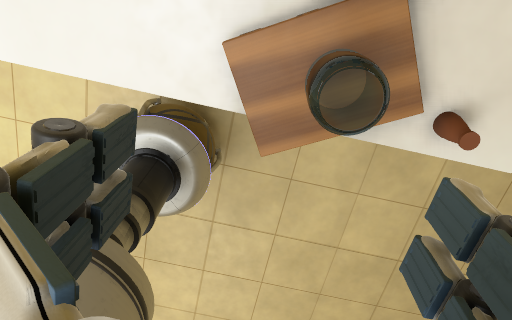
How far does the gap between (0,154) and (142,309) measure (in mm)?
1378

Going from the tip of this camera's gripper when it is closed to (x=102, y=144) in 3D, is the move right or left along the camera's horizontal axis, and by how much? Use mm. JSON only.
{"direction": "left", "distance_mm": 58}

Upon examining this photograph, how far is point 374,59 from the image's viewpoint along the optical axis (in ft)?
1.429

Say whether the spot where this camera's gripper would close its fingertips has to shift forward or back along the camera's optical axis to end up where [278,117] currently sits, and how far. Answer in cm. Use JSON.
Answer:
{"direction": "forward", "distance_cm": 32.4}

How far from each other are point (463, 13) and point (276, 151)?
0.938 ft

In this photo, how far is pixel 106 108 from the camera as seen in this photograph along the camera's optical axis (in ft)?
0.415

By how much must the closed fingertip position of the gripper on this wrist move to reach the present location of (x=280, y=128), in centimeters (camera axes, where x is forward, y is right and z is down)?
(33.0, 2.3, -5.6)

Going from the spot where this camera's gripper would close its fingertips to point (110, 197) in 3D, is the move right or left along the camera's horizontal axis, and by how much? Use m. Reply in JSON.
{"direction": "left", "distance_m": 0.062}

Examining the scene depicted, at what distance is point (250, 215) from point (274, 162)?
29.0 cm

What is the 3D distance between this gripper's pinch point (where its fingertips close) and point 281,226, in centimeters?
154.9

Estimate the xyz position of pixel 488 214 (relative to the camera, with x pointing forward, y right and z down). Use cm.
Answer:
(11.6, 7.5, 1.8)

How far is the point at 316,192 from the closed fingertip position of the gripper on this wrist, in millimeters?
1462

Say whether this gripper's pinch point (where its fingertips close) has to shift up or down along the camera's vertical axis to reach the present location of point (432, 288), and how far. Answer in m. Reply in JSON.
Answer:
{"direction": "down", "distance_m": 0.033}

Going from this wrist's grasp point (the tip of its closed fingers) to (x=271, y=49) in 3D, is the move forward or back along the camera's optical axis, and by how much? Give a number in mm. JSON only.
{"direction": "forward", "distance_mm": 289}

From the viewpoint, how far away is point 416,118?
1.624 ft

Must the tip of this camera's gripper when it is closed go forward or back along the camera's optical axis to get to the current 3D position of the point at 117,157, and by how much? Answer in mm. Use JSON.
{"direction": "back", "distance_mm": 21}

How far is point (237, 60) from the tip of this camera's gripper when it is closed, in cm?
32.9

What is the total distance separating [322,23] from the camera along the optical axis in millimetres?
422

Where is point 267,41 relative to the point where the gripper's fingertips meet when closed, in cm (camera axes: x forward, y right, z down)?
(28.6, 0.5, -15.8)

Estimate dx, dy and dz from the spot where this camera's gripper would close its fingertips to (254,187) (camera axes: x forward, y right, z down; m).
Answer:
(1.440, -0.016, 0.108)
